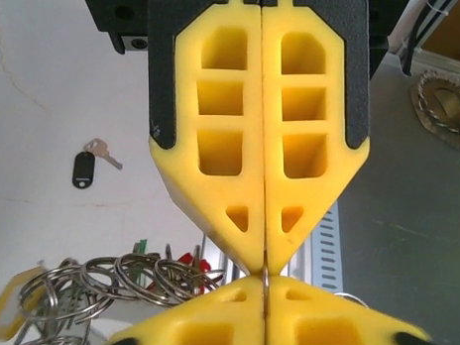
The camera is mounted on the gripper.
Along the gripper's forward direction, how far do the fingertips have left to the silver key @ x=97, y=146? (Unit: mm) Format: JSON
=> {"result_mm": 359}
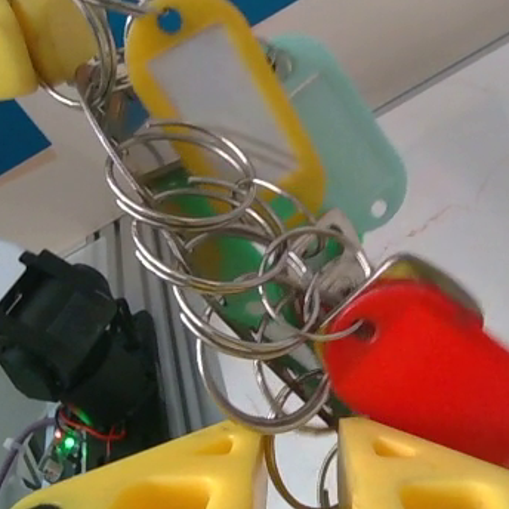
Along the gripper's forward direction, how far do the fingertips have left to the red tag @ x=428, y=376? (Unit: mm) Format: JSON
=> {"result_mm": 8}
